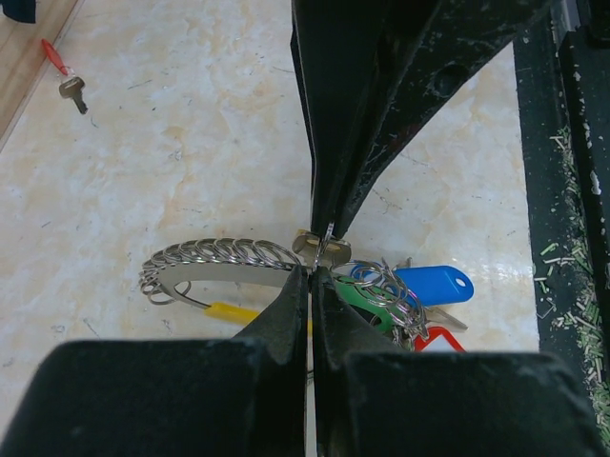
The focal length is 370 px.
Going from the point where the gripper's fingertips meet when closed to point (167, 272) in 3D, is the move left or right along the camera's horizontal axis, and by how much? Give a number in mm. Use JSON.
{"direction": "left", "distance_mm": 62}

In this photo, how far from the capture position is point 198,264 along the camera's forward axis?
0.152m

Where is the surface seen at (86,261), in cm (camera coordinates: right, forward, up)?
(-16.8, 27.7, -2.4)

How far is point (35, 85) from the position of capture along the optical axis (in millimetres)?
368

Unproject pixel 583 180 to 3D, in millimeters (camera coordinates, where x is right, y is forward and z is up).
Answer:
(191, 257, 34)

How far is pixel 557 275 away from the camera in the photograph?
0.240m

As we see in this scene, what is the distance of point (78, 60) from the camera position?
37.8 centimetres

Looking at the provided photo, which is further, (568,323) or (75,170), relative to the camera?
(75,170)

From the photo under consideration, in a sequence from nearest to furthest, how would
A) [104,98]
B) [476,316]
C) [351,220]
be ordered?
[351,220], [476,316], [104,98]

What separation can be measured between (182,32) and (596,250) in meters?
0.401

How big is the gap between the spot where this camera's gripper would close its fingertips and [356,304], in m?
0.025

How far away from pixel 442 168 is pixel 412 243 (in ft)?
0.204

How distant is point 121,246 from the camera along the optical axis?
0.278 meters

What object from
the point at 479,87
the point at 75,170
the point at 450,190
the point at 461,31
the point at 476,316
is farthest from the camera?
the point at 75,170

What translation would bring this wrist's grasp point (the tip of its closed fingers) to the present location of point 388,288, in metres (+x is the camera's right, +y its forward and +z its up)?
(0.034, 0.016, -0.007)

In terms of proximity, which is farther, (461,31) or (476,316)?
(476,316)

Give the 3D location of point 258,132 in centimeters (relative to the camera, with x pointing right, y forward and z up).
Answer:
(-4.2, 30.4, 7.9)

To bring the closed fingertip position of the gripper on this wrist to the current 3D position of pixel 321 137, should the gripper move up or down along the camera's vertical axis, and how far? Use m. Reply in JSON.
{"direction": "up", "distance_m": 0.045}

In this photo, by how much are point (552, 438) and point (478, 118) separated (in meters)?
0.290

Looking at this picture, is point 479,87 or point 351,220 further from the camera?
point 479,87

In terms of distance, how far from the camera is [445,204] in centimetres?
25.5

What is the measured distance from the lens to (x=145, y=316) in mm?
252

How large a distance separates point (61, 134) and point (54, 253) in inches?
4.80

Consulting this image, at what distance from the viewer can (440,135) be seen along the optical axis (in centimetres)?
27.8

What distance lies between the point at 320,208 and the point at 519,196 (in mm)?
180

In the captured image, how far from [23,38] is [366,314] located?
1.374ft

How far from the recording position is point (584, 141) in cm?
26.0
